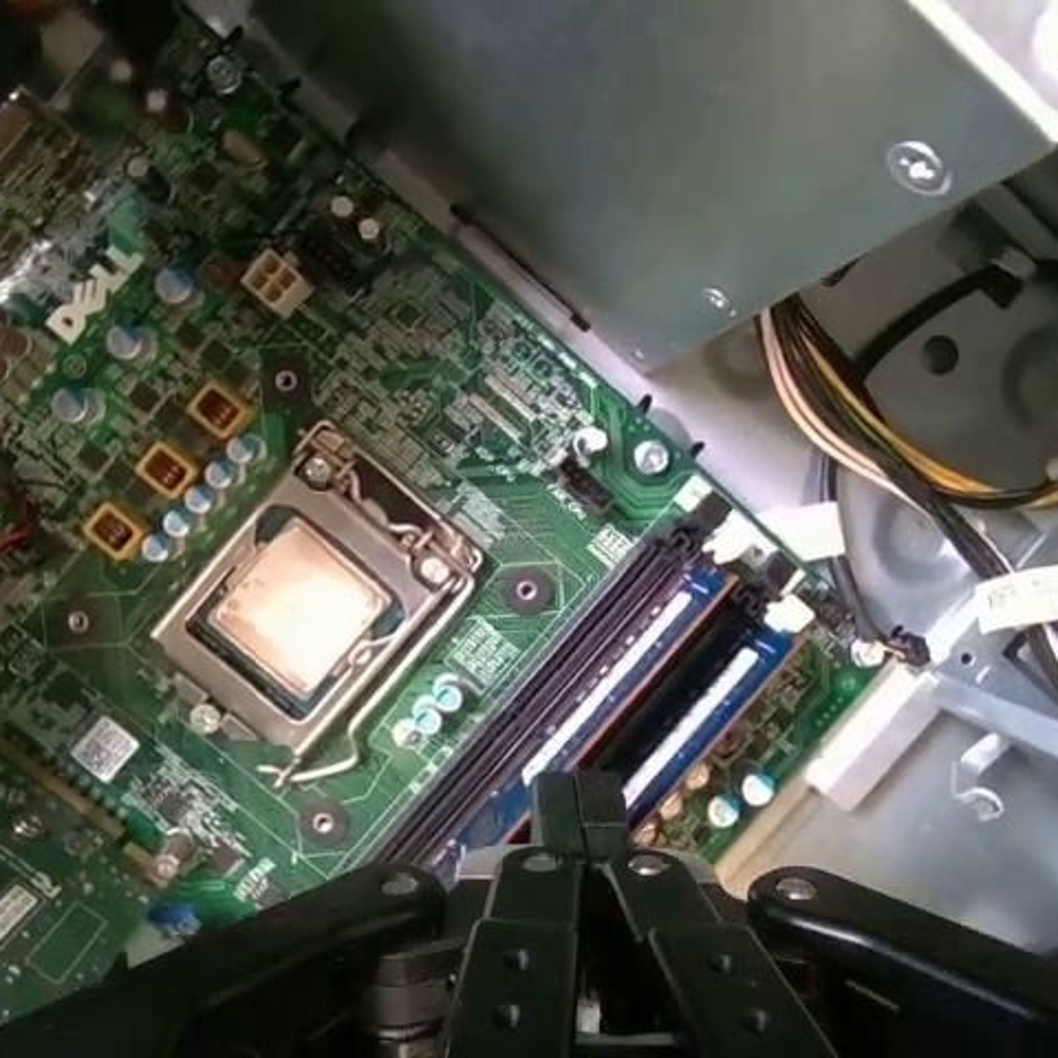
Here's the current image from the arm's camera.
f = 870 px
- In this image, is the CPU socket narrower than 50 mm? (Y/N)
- N
